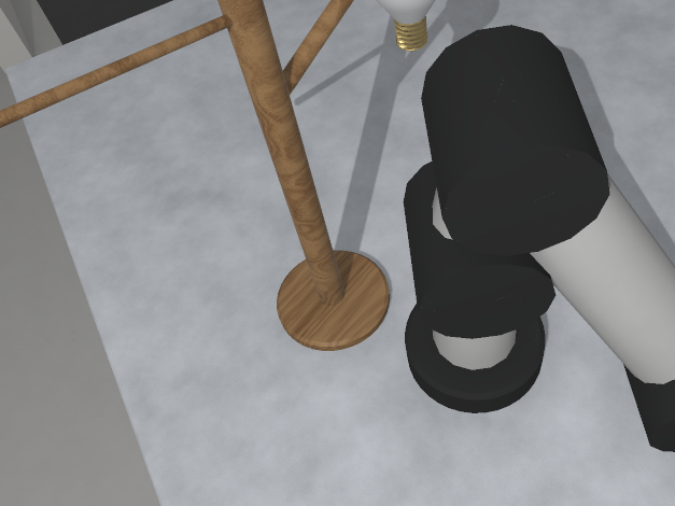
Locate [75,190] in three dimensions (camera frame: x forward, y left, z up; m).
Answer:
(0.801, 0.301, 0.073)

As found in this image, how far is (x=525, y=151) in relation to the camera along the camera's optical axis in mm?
328

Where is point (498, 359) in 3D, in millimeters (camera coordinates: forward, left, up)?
(545, -132, -87)

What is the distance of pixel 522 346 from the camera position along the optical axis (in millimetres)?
555

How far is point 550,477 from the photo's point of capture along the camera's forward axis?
20.59 inches

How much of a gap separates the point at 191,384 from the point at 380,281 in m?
0.198

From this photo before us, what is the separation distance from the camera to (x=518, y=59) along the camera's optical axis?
0.366 metres

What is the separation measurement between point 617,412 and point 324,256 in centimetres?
27.5

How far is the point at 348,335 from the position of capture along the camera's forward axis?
2.010ft

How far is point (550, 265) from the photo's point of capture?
412 millimetres

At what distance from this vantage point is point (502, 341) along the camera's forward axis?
0.524 m

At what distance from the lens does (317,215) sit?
535mm

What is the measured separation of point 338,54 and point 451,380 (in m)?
0.497

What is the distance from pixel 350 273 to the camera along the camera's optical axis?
65.2cm

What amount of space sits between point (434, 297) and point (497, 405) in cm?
16.8

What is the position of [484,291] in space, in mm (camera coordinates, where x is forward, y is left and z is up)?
(428, -94, -24)
